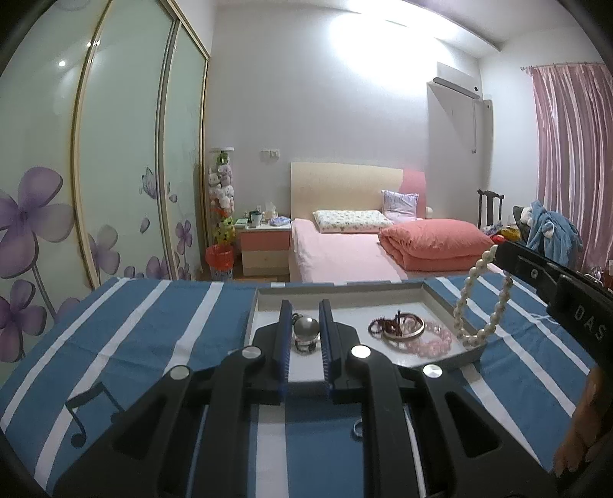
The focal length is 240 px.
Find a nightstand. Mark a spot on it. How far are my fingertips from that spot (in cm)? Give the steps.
Where the fingertips would meet: at (305, 311), depth: about 13.1 cm
Nightstand: at (264, 246), depth: about 201.9 cm
Ahead = object depth - fingertip depth = 201.9 - 13.1 = 188.8 cm
Right of the fingertips: about -35.3 cm
Down from the fingertips: about -6.4 cm
Distance = sqrt(ahead^2 + right^2 + down^2) = sqrt(188.8^2 + (-35.3)^2 + (-6.4)^2) = 192.2 cm
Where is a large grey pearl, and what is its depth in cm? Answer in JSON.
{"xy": [305, 327], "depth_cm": 11.7}
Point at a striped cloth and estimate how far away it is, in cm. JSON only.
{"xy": [135, 329], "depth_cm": 29.3}
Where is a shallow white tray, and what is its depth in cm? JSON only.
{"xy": [356, 305], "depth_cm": 40.1}
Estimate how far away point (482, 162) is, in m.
2.310
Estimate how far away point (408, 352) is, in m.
0.281
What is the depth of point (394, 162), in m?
2.234
